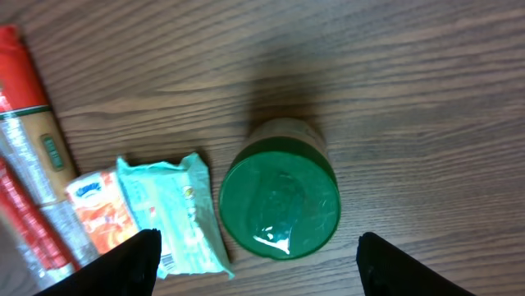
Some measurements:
Where does the teal packet located at 165,187 sit laterally compared with the fingertips? Answer in mm. Digits only. Count right as positive. -> -77
Determine the axial distance between the fingertips and the teal packet located at 165,187. Answer in mm. Digits only. -> 108
